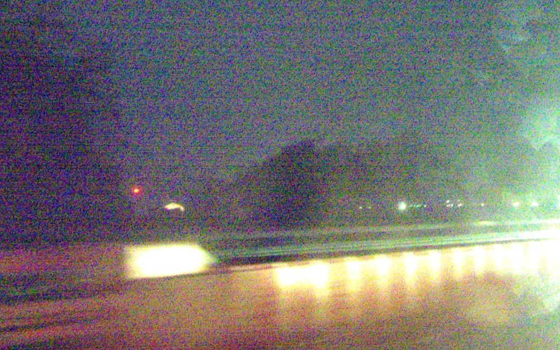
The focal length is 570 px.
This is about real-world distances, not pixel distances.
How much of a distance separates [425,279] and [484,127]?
5.27 metres

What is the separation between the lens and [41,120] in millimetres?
42796

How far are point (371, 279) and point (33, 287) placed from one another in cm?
376

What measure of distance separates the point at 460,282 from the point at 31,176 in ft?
133

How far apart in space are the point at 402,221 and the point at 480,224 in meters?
3.23

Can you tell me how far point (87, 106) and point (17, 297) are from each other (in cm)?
4098

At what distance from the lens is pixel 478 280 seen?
791 cm

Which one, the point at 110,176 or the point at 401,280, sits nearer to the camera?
the point at 401,280

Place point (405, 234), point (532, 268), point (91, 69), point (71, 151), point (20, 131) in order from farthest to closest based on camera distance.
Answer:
point (71, 151) > point (91, 69) > point (20, 131) > point (405, 234) > point (532, 268)

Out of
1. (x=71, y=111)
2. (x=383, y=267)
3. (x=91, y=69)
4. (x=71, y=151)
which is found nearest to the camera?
(x=383, y=267)

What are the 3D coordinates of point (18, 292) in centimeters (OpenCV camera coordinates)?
(-277, 122, 634)

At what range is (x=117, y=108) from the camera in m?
55.1

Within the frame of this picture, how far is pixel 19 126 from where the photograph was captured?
4239 cm

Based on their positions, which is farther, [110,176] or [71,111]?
[110,176]

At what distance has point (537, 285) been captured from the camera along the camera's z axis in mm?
8773

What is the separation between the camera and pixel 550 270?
8330 mm

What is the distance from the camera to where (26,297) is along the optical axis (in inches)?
263

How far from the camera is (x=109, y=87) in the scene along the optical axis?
55715mm

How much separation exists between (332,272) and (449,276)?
7.01ft

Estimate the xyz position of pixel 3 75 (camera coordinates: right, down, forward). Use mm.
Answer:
(-14124, -4905, 31110)

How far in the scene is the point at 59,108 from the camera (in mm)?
42317

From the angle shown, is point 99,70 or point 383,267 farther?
point 99,70

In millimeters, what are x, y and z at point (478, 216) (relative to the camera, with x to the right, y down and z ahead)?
(6860, 1389, 19128)
